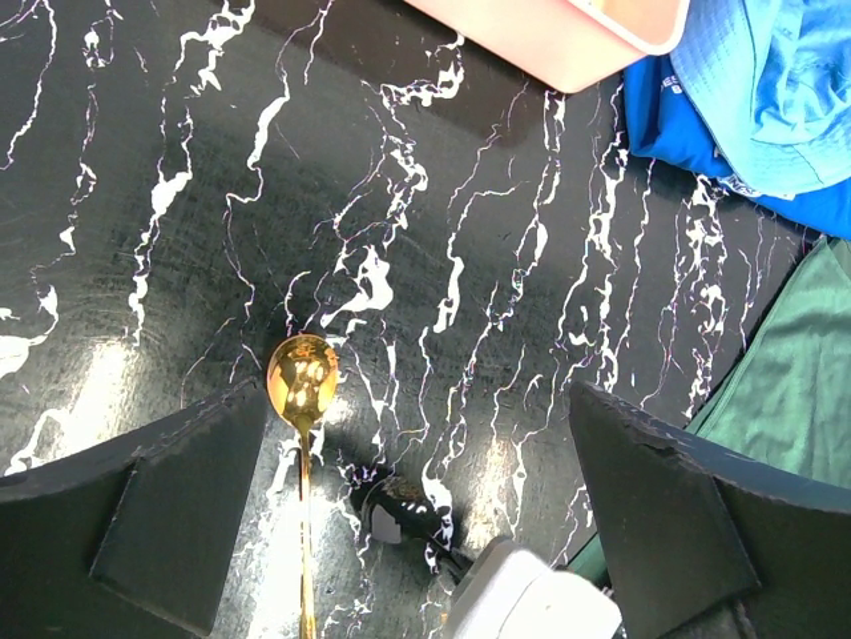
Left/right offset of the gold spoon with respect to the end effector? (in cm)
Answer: 6.4 cm to the left.
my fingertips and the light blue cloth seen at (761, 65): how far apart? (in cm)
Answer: 40.8 cm.
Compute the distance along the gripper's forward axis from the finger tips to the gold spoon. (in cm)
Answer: 7.7 cm.
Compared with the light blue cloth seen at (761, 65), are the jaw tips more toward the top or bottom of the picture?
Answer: Bottom.
